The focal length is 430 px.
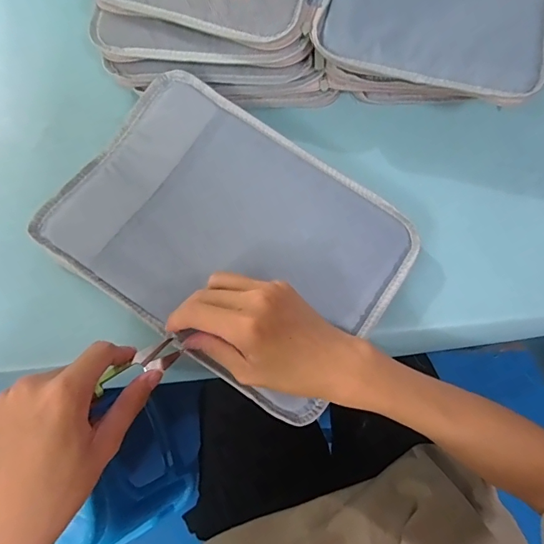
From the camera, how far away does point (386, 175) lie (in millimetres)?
472

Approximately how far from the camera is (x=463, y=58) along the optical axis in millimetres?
415

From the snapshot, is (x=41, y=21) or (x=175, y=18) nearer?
(x=175, y=18)

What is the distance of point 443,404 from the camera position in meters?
0.361

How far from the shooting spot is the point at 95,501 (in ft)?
2.099

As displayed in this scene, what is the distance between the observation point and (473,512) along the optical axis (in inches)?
19.37

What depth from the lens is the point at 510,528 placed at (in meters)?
0.515

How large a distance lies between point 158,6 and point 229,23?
7.6 centimetres

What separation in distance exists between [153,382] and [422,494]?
36.1cm

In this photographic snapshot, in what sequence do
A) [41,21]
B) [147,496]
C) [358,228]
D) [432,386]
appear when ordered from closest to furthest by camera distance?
1. [432,386]
2. [358,228]
3. [41,21]
4. [147,496]

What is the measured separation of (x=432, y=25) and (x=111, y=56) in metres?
0.328

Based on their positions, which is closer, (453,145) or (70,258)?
(70,258)

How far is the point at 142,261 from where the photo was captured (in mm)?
401

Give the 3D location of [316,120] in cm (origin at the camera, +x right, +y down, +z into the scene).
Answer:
(5.0, -16.9, 48.0)

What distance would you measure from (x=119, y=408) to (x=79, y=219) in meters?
0.187

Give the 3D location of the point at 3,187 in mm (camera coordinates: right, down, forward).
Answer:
(-293, -92, 468)

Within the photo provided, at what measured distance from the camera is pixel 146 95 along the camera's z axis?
43.7cm

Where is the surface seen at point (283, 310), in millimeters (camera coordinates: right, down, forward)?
(9, 29, 325)

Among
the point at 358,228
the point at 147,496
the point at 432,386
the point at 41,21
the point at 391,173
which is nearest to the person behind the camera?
the point at 432,386

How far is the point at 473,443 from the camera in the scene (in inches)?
14.19

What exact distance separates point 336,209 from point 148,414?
2.471ft

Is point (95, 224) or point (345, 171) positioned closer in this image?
point (95, 224)

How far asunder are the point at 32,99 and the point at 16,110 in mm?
21
